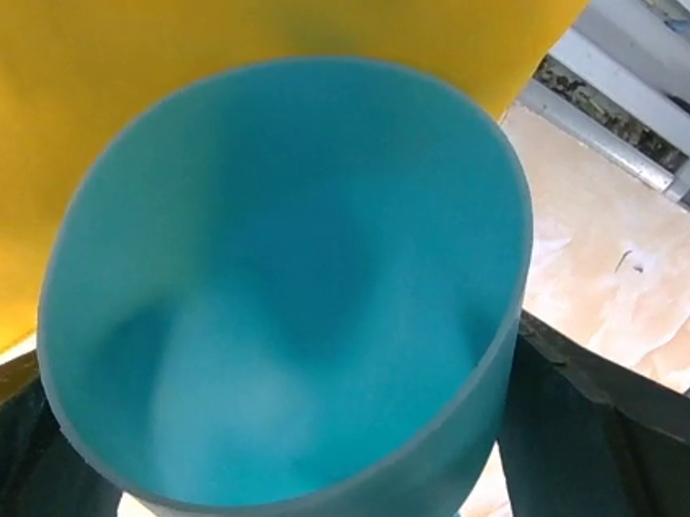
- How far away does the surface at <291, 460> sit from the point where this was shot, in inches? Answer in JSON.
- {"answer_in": 5.5}
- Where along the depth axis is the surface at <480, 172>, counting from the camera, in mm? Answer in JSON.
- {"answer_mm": 107}
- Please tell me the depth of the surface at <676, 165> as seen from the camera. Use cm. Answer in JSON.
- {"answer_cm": 22.7}
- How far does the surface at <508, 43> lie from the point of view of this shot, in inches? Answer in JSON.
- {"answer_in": 4.7}
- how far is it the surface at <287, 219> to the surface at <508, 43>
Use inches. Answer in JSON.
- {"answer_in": 2.2}
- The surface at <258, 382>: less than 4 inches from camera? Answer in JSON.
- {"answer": false}
